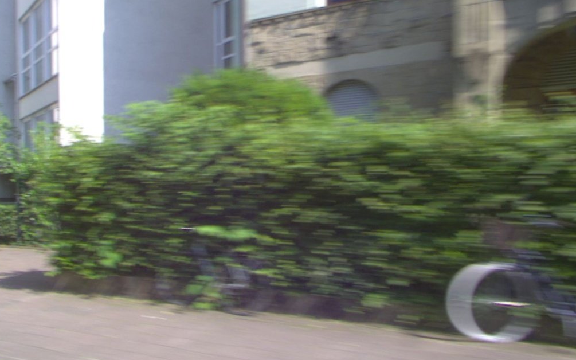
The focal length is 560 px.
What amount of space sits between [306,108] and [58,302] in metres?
4.48

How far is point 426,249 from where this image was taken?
19.2ft

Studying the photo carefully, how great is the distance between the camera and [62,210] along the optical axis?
7.99m

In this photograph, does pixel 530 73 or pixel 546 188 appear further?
pixel 530 73

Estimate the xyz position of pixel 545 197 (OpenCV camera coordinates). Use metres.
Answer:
(2.34, 0.16, 5.53)

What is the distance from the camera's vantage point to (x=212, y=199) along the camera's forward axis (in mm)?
6973

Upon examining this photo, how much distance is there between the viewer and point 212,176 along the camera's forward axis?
22.6 ft

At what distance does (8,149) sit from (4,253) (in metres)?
6.59

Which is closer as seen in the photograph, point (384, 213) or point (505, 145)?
point (505, 145)

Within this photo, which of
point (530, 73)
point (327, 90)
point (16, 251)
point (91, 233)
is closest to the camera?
point (91, 233)

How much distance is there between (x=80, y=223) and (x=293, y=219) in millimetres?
3320

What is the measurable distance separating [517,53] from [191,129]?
5486 mm

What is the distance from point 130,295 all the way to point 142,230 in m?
0.88

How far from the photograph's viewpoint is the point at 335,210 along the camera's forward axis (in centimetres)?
635

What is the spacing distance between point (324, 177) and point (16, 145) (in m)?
15.6

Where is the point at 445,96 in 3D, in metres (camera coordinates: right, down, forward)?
(3.07, -1.58, 11.76)

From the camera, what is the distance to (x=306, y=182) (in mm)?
6456

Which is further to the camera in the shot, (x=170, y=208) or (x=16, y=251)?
(x=16, y=251)

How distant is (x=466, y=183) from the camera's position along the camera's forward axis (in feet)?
18.8

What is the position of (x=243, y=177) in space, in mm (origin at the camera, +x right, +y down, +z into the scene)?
(-529, -29, 6620)

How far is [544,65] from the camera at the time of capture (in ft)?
34.7

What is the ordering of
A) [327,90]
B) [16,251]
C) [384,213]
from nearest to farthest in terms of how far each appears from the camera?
[384,213] < [327,90] < [16,251]

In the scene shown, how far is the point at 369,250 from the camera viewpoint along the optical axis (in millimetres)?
6119
